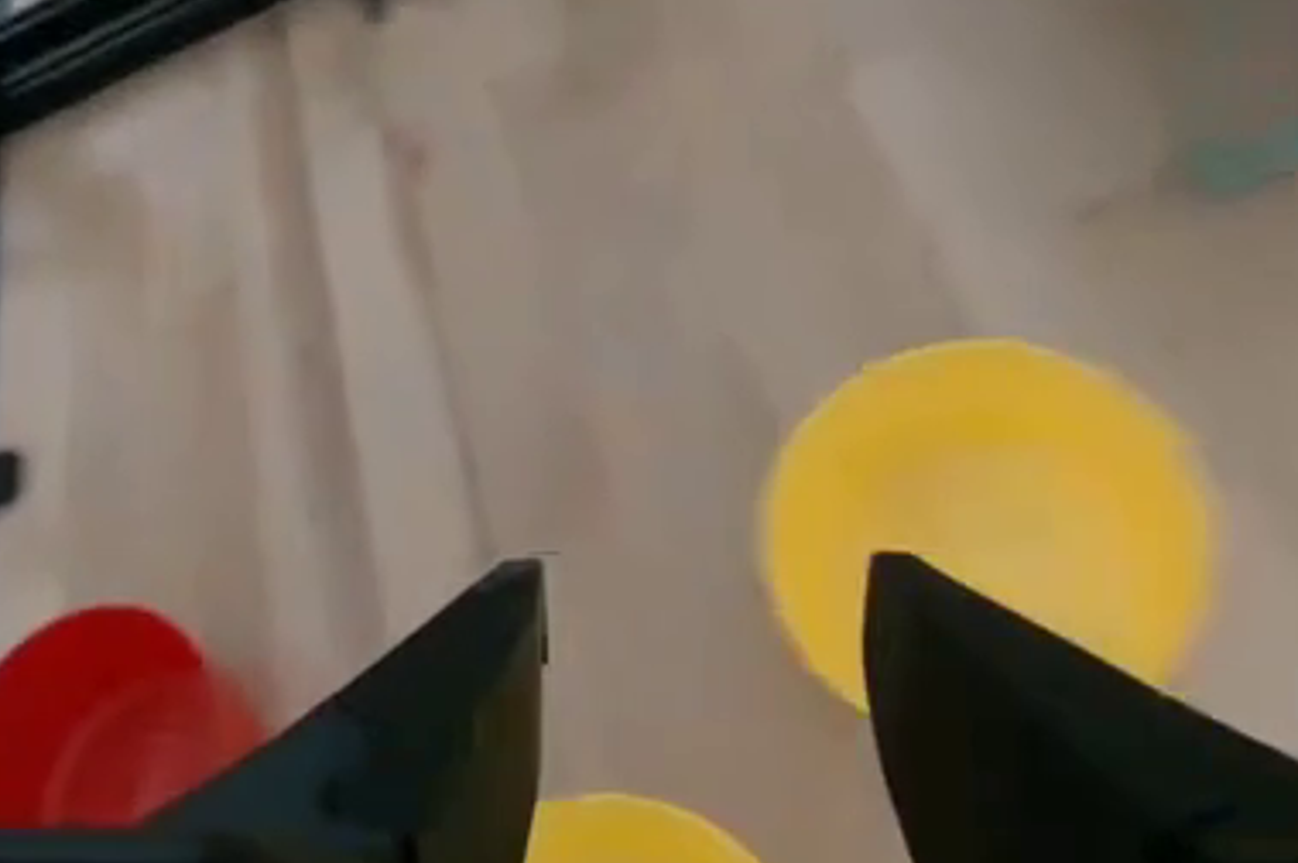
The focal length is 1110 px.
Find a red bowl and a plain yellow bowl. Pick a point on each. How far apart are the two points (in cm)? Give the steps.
Red bowl: pixel (107, 717), depth ≈ 42.2 cm
Plain yellow bowl: pixel (988, 460), depth ≈ 35.3 cm
Offset in the image plane ≈ 32.8 cm
Depth offset = 42.2 - 35.3 = 6.9 cm
Distance = sqrt(offset in the image plane^2 + depth offset^2) = sqrt(32.8^2 + 6.9^2) = 33.5 cm
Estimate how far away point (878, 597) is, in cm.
10.0
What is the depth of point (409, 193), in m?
0.496
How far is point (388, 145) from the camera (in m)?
0.515
